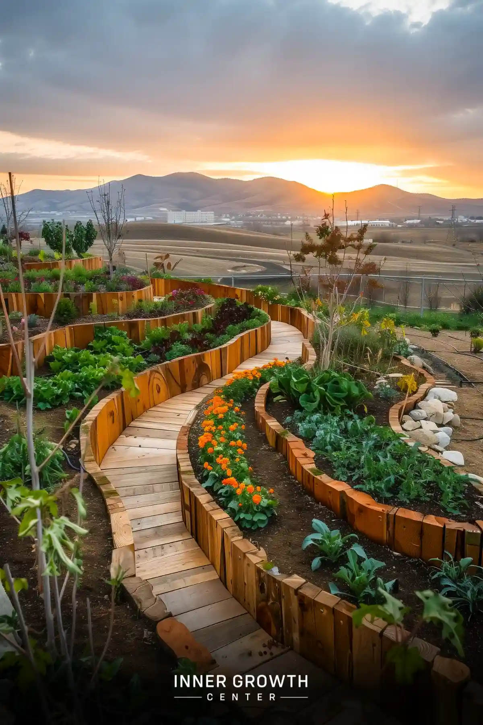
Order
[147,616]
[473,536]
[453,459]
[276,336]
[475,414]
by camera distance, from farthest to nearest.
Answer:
1. [276,336]
2. [475,414]
3. [453,459]
4. [473,536]
5. [147,616]

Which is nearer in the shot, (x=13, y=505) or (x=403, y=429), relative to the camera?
(x=13, y=505)

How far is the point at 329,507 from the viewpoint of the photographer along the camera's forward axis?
9.41ft

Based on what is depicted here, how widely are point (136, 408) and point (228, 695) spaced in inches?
129

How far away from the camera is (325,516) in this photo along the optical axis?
9.20ft

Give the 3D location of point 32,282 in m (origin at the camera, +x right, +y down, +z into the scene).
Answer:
(-3.72, -1.42, 8.73)

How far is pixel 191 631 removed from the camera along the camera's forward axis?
223cm

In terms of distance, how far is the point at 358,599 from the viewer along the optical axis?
208 centimetres

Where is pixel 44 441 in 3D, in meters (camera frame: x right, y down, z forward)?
(-1.26, 0.51, 3.13)

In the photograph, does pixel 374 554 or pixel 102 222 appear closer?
pixel 374 554

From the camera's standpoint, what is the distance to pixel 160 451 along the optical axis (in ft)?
12.9

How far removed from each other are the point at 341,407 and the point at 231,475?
1.41 m

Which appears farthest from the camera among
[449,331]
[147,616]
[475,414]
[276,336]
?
[449,331]

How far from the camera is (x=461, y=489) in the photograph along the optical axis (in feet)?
9.31

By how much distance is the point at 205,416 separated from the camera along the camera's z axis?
4148mm

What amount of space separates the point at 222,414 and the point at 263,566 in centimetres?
172

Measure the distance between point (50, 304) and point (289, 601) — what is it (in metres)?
6.51

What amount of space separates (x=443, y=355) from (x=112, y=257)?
27.6 ft

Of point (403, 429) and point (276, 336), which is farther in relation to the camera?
point (276, 336)

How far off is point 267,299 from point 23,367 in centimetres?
552

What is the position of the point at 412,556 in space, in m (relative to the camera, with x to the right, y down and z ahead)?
(0.86, 0.97, 2.46)

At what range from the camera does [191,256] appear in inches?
920

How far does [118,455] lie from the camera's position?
387cm
